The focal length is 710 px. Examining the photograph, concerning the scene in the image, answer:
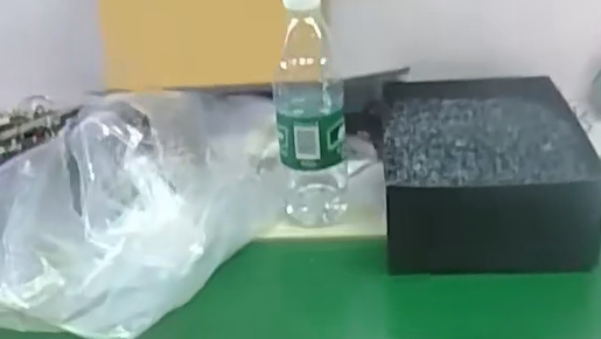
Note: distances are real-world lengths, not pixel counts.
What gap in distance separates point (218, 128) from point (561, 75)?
569 mm

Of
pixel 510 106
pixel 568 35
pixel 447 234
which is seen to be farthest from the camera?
pixel 568 35

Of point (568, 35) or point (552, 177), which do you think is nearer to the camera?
point (552, 177)

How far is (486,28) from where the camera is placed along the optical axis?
1091mm

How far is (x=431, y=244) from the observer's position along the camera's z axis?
608 mm

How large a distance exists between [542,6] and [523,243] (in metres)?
0.562

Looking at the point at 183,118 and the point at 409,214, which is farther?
the point at 183,118

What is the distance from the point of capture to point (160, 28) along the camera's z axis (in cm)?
76.3

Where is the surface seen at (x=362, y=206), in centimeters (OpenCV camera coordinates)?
(6.1, 3.6, 69.5)

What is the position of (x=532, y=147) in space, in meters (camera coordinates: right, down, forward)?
(0.211, -0.020, 0.638)

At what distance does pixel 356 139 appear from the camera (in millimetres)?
815

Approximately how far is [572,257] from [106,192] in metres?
0.411

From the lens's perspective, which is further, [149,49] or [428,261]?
[149,49]

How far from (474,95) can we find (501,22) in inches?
14.19

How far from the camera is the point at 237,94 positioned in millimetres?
764

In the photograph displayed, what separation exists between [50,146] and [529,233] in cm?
45.3

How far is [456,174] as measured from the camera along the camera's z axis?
1.995 feet

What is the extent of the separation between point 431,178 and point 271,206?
6.31 inches

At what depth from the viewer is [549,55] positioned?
3.471ft

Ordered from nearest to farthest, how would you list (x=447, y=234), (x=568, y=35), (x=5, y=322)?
(x=5, y=322) < (x=447, y=234) < (x=568, y=35)

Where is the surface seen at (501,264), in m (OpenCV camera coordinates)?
(0.174, 0.082, 0.605)

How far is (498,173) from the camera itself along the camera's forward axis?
614 mm

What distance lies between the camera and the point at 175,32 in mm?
775
